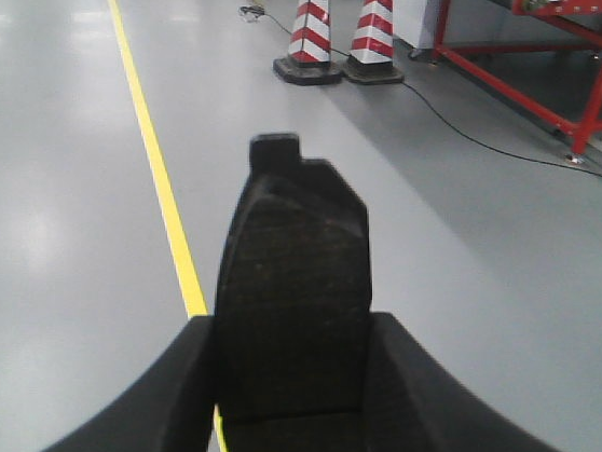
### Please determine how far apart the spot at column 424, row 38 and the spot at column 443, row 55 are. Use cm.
roughly 19.7 cm

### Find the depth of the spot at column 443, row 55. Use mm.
Estimated at 3541 mm.

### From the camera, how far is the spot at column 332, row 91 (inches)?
Maybe 118.5 in.

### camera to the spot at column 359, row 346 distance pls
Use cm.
Roughly 11.6 cm.

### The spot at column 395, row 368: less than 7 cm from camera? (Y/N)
N

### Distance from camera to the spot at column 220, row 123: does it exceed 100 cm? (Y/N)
Y

